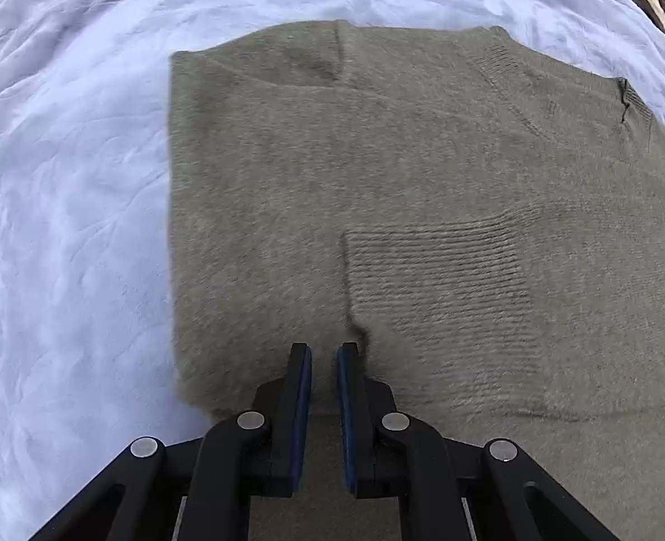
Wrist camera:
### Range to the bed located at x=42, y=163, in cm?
14.1cm

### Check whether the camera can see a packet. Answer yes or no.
no

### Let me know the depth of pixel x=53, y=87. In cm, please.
15.7cm

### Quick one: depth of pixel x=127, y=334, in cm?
12.8cm

